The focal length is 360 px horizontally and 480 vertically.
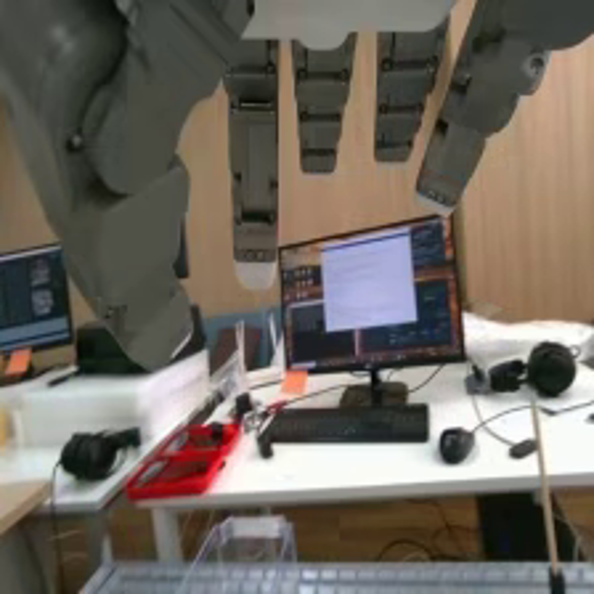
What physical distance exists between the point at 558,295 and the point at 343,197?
1477mm

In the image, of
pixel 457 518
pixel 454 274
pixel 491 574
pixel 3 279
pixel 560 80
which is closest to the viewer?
pixel 491 574

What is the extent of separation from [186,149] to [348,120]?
1.296 meters

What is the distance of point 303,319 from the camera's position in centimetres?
116.8

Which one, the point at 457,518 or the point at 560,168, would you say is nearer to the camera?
the point at 457,518

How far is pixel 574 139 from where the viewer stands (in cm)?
221.6

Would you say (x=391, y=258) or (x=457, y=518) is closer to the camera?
(x=391, y=258)

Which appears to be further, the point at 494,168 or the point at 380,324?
the point at 494,168

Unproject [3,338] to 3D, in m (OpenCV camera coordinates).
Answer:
(-1.254, 0.135, 1.522)

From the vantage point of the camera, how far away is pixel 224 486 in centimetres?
82.2

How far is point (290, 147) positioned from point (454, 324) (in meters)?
2.017

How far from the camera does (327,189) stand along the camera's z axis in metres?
2.705

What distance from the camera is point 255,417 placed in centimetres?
112.3

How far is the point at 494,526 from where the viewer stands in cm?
96.0

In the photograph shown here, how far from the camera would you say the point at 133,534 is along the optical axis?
207.1cm

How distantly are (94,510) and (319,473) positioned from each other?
1.789 feet

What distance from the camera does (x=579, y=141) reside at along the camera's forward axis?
2212 millimetres

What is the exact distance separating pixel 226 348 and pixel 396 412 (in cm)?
178.7

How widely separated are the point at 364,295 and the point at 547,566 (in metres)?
0.733

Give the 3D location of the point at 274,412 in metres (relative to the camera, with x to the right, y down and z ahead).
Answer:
(-0.083, 0.279, 1.154)

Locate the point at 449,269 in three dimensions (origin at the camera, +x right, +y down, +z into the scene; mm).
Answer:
(420, -57, 1024)

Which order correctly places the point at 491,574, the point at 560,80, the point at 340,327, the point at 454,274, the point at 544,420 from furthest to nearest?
the point at 560,80
the point at 340,327
the point at 454,274
the point at 544,420
the point at 491,574

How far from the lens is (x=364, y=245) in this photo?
3.637 feet
